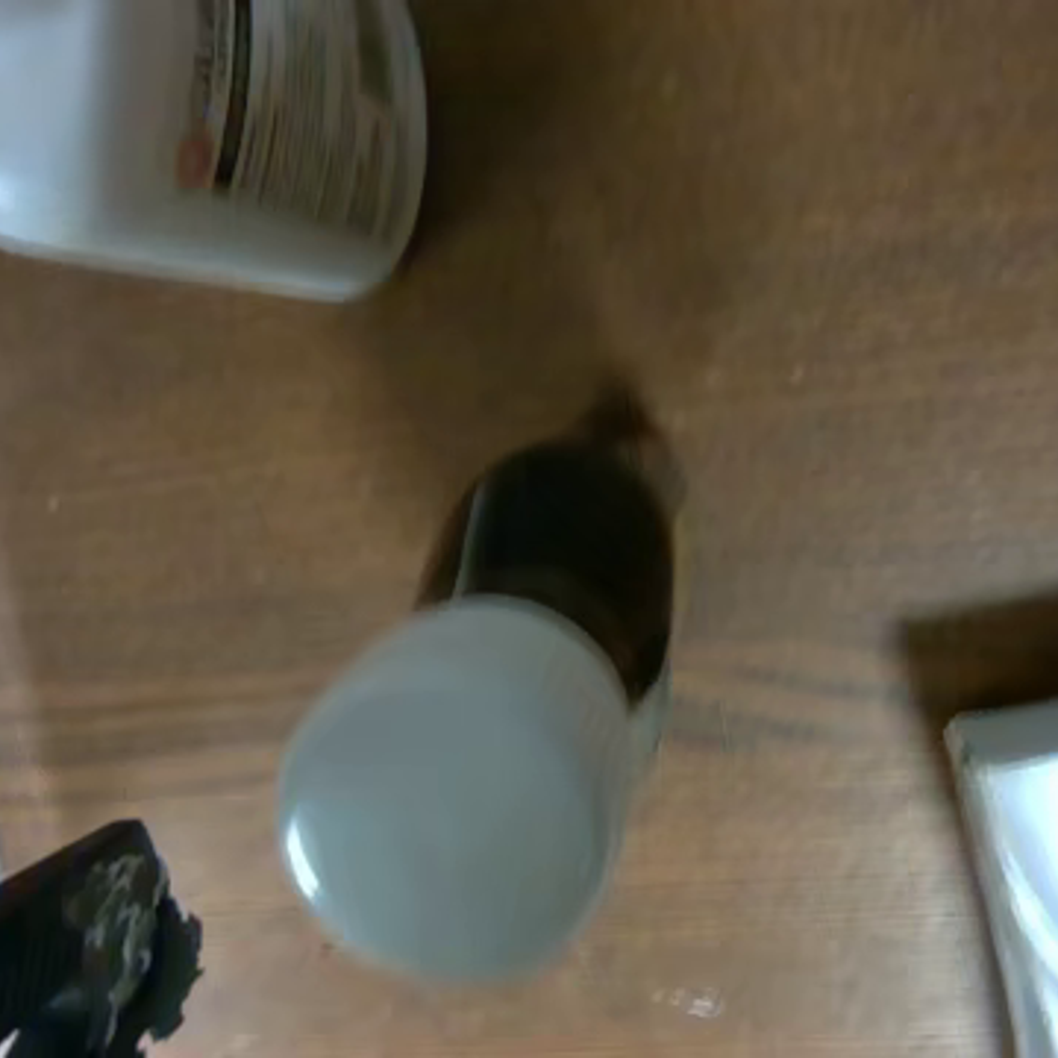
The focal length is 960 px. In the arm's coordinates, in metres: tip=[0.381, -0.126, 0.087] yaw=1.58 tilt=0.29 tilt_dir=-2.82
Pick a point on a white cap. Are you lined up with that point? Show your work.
White cap: at (459, 750)
Where the gripper would land: (615, 875)
Gap right in the picture ≈ -0.011 m
Gap up in the picture ≈ 0.019 m
Picture right, in the arm's axes = (cos(yaw), sin(yaw)) = (cos(1.58), sin(1.58)) = (-0.009, 1.000)
Picture up, in the arm's axes = (-sin(yaw), cos(yaw)) = (-1.000, -0.009)
Move = gap right × picture right + gap up × picture up = -0.011 × (-0.009, 1.000) + 0.019 × (-1.000, -0.009) = (-0.019, -0.011) m
Target = tip + move = (0.381, -0.126) + (-0.019, -0.011) = (0.362, -0.137) m
Distance to move = √((-0.019)² + (-0.011)²) = 0.022 m
Lined up (within 0.02 m)? 0.022 ≥ 0.02, so no
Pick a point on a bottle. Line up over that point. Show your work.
Bottle: at (160, 136)
Where the gripper would land: (615, 875)
Gap right in the picture ≈ -0.047 m
Gap up in the picture ≈ 0.073 m
Picture right, in the arm's axes = (cos(yaw), sin(yaw)) = (cos(1.58), sin(1.58)) = (-0.009, 1.000)
Picture up, in the arm's axes = (-sin(yaw), cos(yaw)) = (-1.000, -0.009)
Move = gap right × picture right + gap up × picture up = -0.047 × (-0.009, 1.000) + 0.073 × (-1.000, -0.009) = (-0.073, -0.048) m
Target = tip + move = (0.381, -0.126) + (-0.073, -0.048) = (0.308, -0.174) m
Distance to move = √((-0.073)² + (-0.048)²) = 0.087 m
Lined up before the move (within 0.02 m)? 0.087 ≥ 0.02, so no
